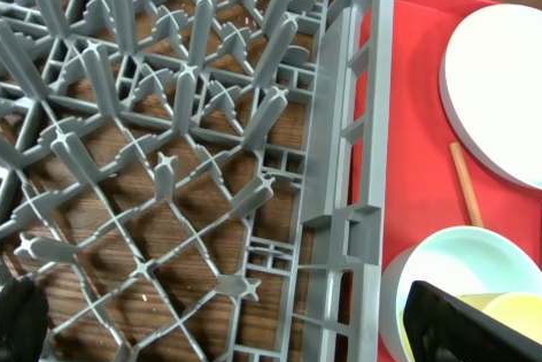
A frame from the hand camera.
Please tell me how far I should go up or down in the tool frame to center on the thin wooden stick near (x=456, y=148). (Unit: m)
The gripper should go 0.052 m down.

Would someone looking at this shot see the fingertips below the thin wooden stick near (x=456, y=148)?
Yes.

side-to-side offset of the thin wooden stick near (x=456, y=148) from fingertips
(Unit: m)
It comes to 0.199 m right.

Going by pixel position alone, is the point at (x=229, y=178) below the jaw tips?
No.

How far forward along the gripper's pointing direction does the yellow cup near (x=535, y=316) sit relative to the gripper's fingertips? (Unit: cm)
Around 7.4 cm forward.

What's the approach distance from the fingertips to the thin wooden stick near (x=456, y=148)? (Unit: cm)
That'd be 22.4 cm.

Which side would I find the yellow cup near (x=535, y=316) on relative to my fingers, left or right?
That's right.

